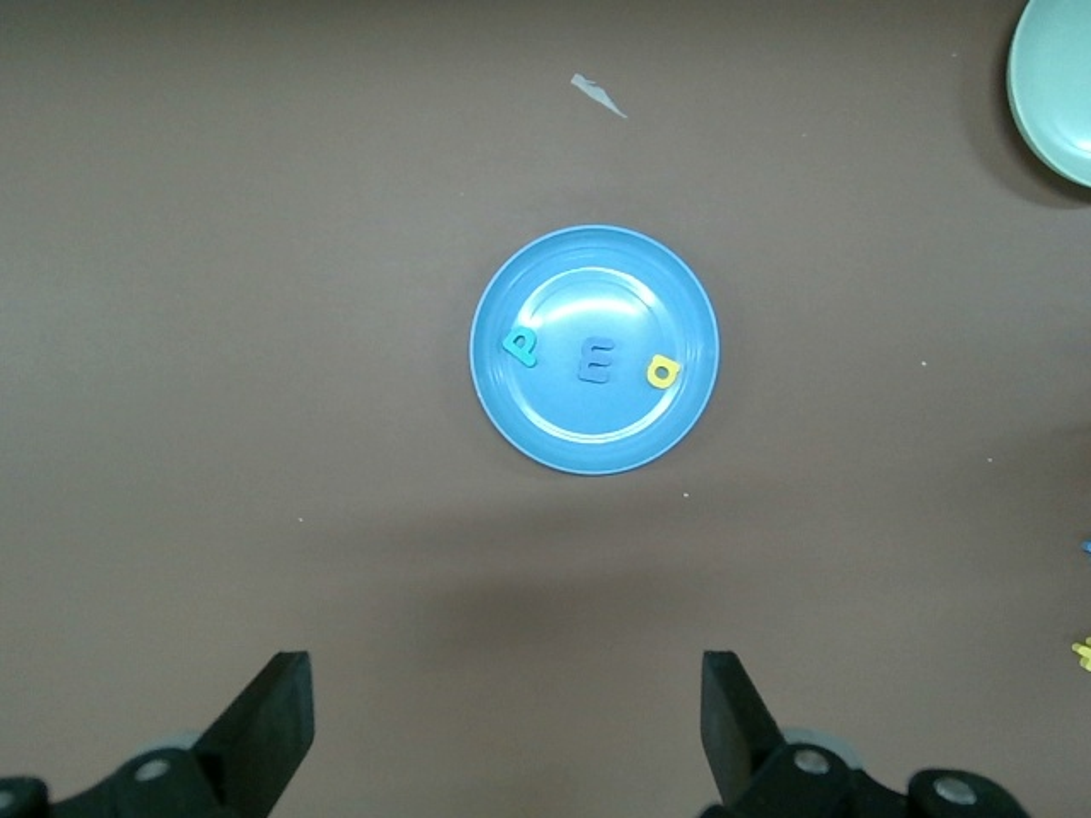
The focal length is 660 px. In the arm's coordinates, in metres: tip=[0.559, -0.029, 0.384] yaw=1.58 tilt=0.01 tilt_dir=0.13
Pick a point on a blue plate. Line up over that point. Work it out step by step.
Blue plate: pixel (588, 435)
Where the gripper would land: (538, 448)
Offset right in the image ≈ 0.042 m
Offset up in the image ≈ 0.009 m
Image right, in the arm's axes = (cos(yaw), sin(yaw)) = (cos(1.58), sin(1.58)) = (-0.009, 1.000)
Image up, in the arm's axes = (-sin(yaw), cos(yaw)) = (-1.000, -0.009)
Move = offset right × image right + offset up × image up = 0.042 × (-0.009, 1.000) + 0.009 × (-1.000, -0.009) = (-0.009, 0.042) m
Goal = tip + move = (0.559, -0.029) + (-0.009, 0.042) = (0.550, 0.013) m
Length of the move = √((-0.009)² + 0.042²) = 0.043 m
Lined up already (within 0.02 m)? 0.043 ≥ 0.02, so no
